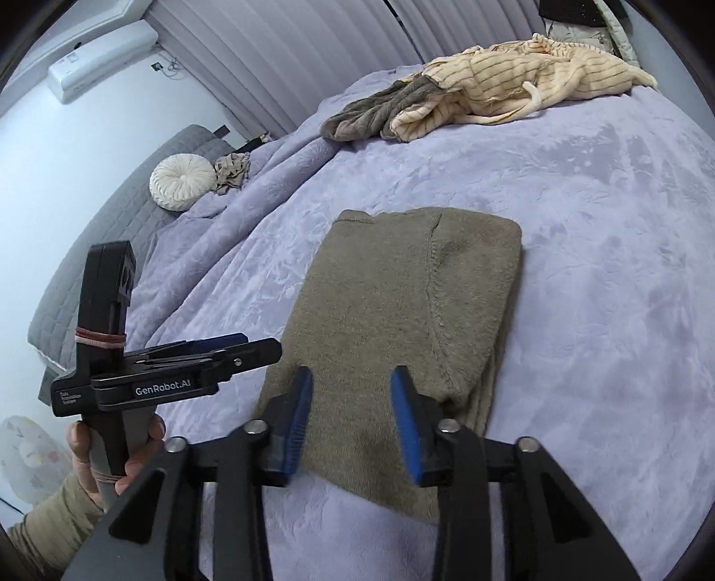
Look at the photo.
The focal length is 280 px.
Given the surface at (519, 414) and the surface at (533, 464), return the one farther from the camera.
surface at (519, 414)
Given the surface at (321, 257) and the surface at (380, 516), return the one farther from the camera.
surface at (321, 257)
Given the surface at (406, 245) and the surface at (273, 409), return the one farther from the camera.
surface at (406, 245)
